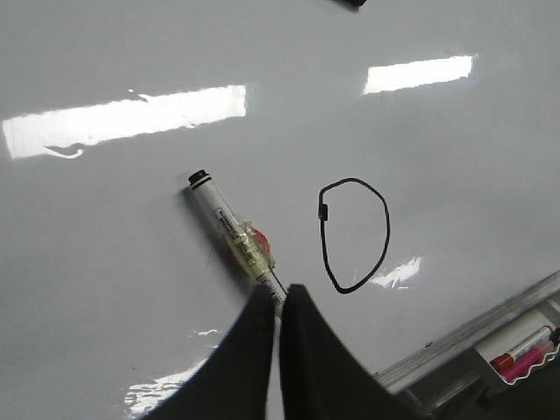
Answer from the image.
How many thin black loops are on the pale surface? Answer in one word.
One

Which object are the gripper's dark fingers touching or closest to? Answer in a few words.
The white and yellowish marker-like tube

Which sits closer to the camera, the spot at (279, 121) or the spot at (536, 361), in this frame?
spot at (279, 121)

So how far away from us is the marker seen at (237, 241) in this picture? Give it in millimetres. Just the number.
285

Please report the distance between the lens and the spot at (313, 30). Give it in millimetres. Just the number.
387

Depth of the spot at (82, 386) from the viewer? Give it in millimetres. Just the number.
241

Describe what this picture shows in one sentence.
A dark gripper reaches toward a shiny, pale board-like surface with a white and yellowish marker-like tube and a thin black loop on it, and a tray of marker-like items is at the lower right.

